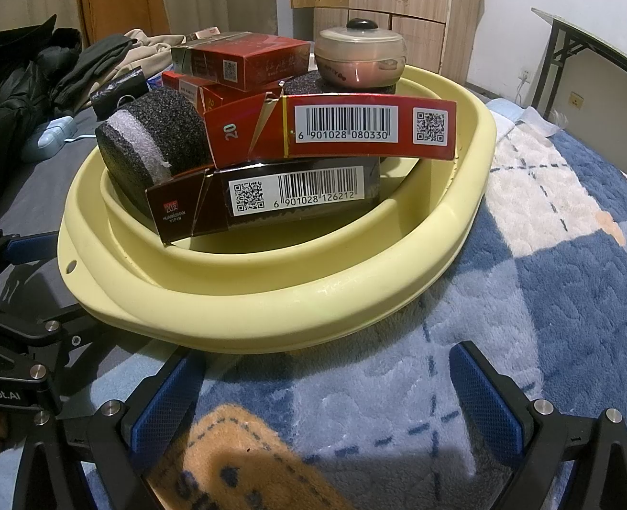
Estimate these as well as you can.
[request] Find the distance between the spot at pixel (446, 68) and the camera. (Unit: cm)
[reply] 142.5 centimeters.
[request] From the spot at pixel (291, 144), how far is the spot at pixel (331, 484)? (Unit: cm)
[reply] 12.8 centimeters.
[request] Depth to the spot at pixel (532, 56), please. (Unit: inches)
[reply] 46.2 inches.
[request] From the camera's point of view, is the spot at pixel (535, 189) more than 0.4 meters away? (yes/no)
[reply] No.
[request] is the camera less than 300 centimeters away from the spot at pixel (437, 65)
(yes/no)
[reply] Yes.
